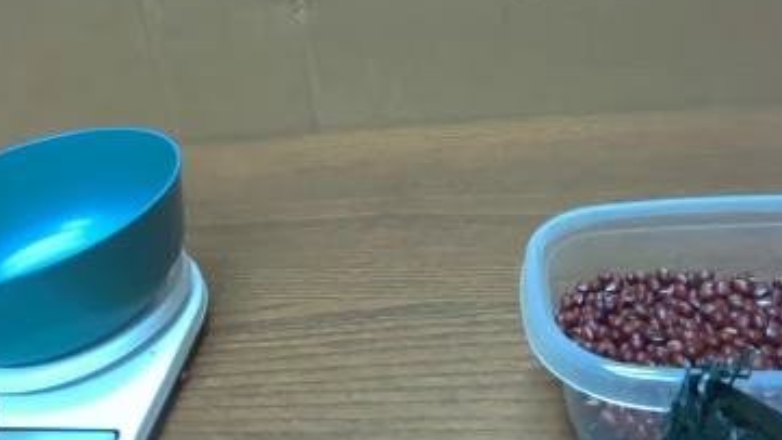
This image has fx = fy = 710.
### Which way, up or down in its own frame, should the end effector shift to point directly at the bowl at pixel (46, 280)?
down

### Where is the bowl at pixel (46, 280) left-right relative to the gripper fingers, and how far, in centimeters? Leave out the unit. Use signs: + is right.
-12.8

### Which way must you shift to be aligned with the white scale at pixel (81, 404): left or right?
left

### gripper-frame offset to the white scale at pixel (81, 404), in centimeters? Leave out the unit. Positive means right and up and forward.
-12.3, -18.2, 18.6

